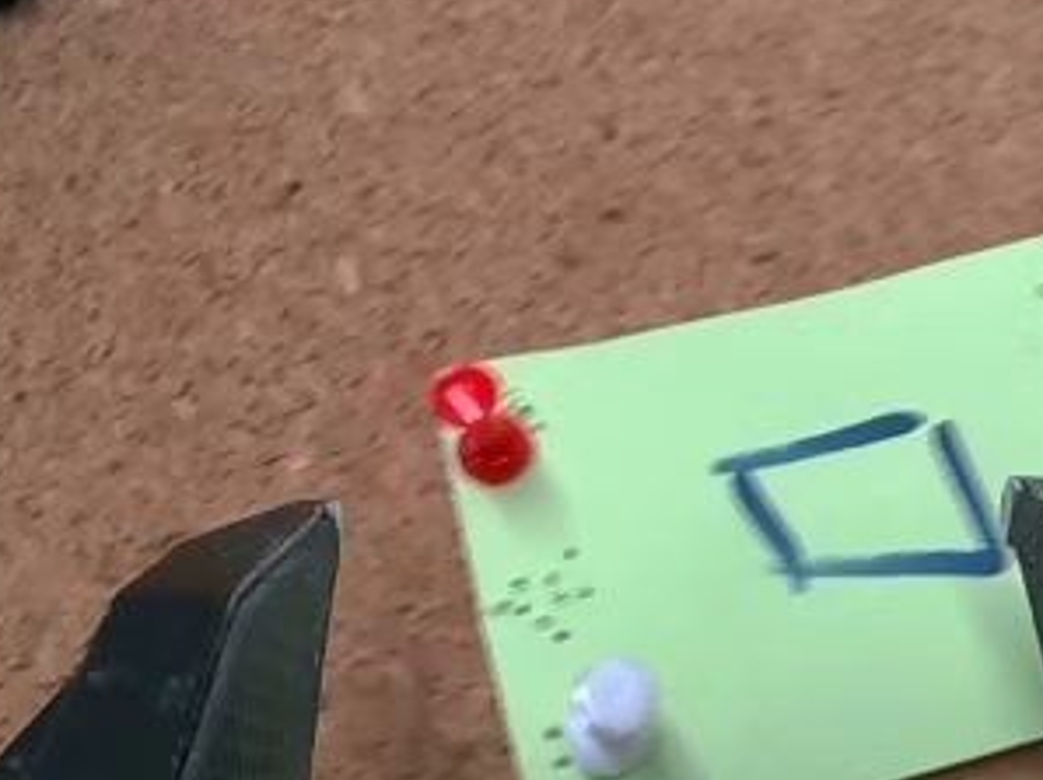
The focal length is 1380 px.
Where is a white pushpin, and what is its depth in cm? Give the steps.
Location: (614, 697)
Edge pixels: (610, 659), (610, 774)
Apparent span = 774 - 659 = 115 px
Actual span ≈ 1.0 cm
Distance = focal length × actual span / apparent span = 1380 × 1.0 / 115 = 12.0 cm
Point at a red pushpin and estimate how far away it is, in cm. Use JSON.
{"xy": [498, 442], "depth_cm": 13.7}
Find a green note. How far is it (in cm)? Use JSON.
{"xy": [824, 673], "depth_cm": 12.7}
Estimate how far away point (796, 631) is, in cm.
12.9
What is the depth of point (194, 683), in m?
0.074
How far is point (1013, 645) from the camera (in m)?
0.129
